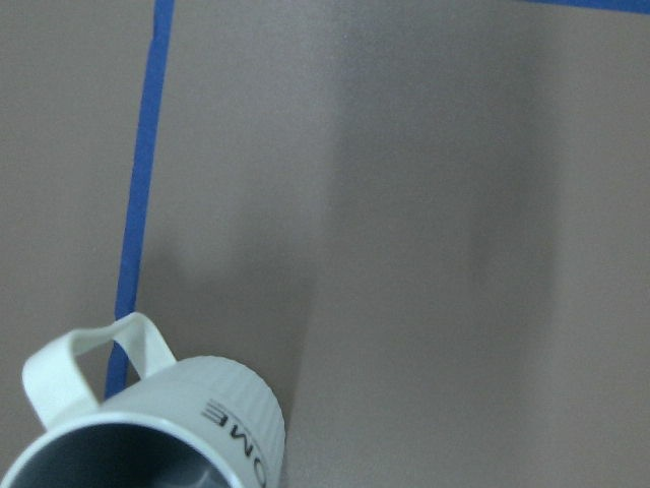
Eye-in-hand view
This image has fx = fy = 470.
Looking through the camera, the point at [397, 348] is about 235 millimetres away.
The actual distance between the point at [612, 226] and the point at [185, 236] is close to 215 millimetres.
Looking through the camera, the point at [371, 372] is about 235 millimetres away.
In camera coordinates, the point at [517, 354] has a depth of 234 millimetres.
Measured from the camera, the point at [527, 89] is 238 millimetres away.
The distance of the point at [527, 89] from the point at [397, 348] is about 146 millimetres.
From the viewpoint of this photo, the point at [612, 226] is 235 millimetres away.
